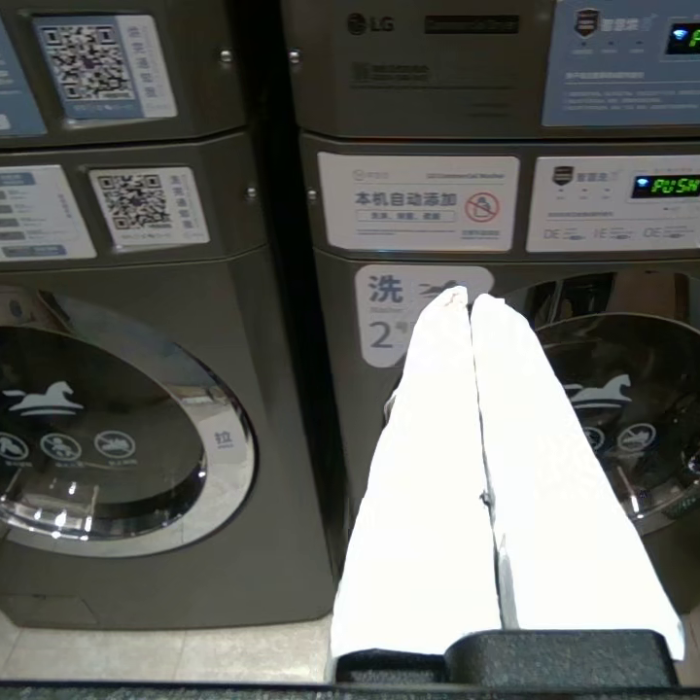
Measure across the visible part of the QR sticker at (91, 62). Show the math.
Actual size ≈ 6.4 cm
Opposite edges: (50, 62), (125, 62)
Size in the image = 125 - 50 = 75 px
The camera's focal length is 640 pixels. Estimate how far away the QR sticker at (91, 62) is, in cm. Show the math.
Depth = focal length · actual size / size in the image = 640 · 6.4 / 75 = 54.6 cm
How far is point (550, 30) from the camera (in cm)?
52.6
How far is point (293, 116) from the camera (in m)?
0.67
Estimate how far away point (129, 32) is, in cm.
53.7
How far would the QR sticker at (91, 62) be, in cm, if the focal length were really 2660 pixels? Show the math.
Depth = focal length · actual size / size in the image = 2660 · 6.4 / 75 = 227.0 cm
